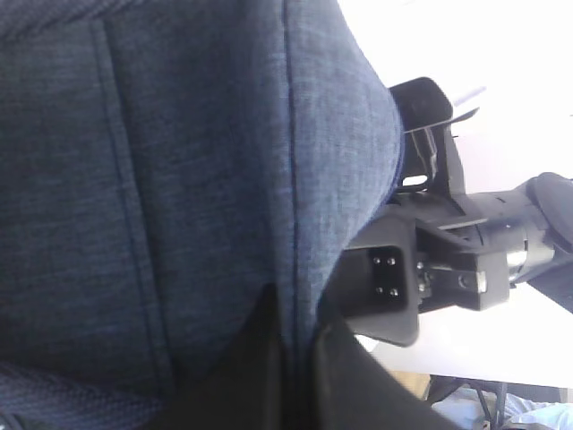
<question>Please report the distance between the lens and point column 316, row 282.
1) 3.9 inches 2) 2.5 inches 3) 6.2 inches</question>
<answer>1)</answer>
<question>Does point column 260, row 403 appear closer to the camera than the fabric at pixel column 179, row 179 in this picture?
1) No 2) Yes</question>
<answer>2)</answer>
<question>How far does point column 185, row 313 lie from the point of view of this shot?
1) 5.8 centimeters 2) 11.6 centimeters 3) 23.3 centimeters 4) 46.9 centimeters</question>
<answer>2)</answer>
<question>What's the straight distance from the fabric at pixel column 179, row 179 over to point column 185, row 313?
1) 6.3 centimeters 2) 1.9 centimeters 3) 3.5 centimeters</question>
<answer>3)</answer>
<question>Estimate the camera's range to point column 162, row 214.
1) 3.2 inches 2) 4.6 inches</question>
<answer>2)</answer>
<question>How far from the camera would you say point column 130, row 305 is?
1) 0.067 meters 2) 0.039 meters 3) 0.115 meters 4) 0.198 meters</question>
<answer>3)</answer>
